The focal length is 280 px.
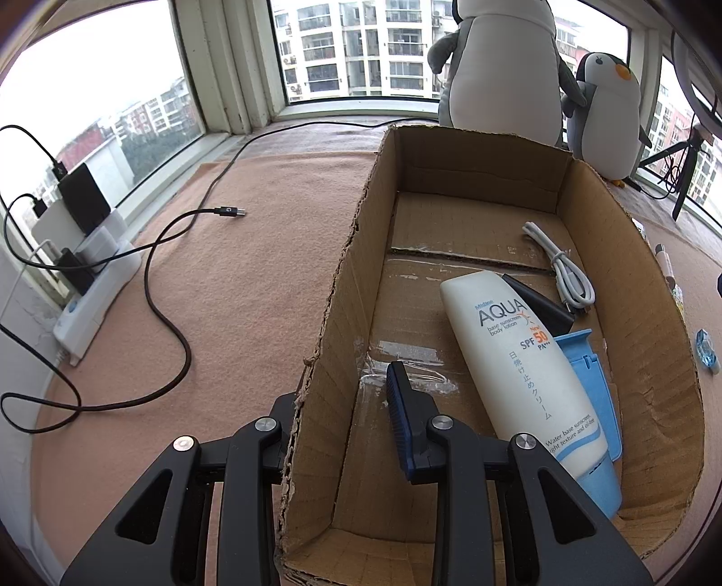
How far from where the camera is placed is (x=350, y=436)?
0.373 ft

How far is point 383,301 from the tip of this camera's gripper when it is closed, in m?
0.05

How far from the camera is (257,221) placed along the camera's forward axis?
226 mm

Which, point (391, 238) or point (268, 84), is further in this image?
point (268, 84)

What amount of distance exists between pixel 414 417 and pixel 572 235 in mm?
207

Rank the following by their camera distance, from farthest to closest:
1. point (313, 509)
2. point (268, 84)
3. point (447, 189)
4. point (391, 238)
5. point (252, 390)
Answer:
point (268, 84)
point (447, 189)
point (391, 238)
point (252, 390)
point (313, 509)

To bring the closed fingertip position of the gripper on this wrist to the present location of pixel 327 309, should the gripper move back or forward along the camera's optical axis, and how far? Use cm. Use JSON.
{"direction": "back", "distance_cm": 4.4}

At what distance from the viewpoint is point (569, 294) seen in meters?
0.14

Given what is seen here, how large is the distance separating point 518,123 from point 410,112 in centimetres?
19.1

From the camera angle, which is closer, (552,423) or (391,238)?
(552,423)

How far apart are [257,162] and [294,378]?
289 millimetres

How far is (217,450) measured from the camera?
0.220 feet

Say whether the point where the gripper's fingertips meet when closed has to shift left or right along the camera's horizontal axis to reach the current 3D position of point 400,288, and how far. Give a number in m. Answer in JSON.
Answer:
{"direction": "right", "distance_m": 0.027}

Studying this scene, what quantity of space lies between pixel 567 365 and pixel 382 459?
92 mm

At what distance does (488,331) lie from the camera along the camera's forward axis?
0.11m

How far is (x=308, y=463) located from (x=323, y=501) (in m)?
0.03

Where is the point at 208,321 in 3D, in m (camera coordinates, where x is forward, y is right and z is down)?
(0.166, -0.098, 0.014)

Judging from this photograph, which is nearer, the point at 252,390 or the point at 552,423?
the point at 552,423

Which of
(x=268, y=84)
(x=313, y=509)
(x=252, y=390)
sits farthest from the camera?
(x=268, y=84)

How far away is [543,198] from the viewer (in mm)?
193

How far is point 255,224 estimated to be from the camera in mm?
223

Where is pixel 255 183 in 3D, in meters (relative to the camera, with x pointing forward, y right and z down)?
(0.272, -0.109, -0.127)

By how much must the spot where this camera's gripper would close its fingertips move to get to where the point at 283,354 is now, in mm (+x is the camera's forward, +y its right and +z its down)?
(17, -39, -5)

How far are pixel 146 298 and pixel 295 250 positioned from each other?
133 mm

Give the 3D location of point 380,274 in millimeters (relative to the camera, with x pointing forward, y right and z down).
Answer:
(164, 15, -15)

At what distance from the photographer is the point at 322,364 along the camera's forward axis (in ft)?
0.26

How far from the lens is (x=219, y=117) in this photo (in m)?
0.36
